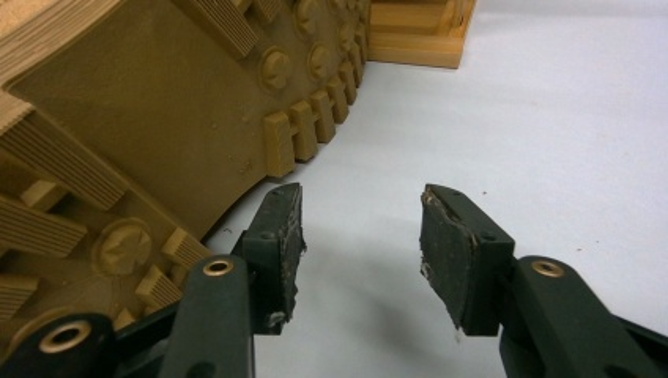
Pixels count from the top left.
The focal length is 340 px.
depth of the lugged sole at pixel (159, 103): 9.9 centimetres.
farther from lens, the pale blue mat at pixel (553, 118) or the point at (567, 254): The pale blue mat at pixel (553, 118).
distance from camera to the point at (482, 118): 17.9 centimetres.
